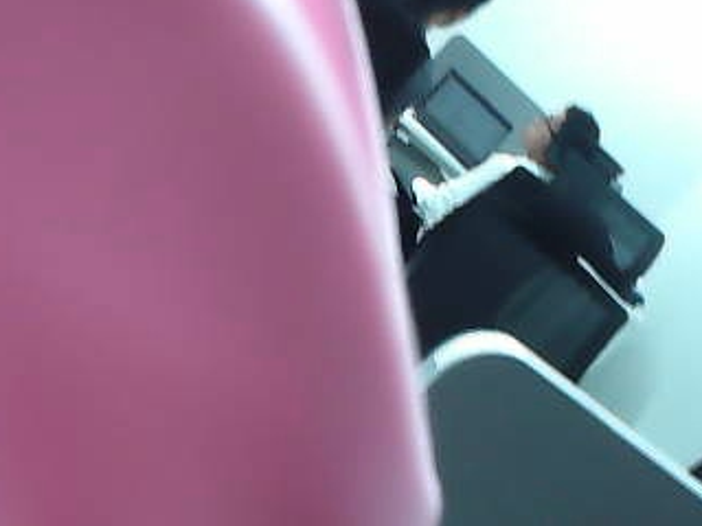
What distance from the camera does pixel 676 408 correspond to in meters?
3.21

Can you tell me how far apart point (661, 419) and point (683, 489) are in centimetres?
280.5

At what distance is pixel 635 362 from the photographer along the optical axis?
3.40 m

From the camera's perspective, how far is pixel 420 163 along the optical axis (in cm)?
354.3

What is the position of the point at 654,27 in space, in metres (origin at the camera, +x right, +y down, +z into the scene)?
(1.060, -0.823, 3.471)

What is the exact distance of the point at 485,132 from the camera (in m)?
3.43

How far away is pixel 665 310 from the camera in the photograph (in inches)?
134.22

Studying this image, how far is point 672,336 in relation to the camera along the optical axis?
3.35 meters

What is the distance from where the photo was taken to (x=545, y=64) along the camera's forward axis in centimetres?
351.1

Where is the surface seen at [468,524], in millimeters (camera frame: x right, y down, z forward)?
(69, 153, 582)

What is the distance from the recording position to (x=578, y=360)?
76.39 inches

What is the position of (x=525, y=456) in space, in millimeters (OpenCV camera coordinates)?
(98, 109, 557)

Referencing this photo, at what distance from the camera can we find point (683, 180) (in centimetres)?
352.9
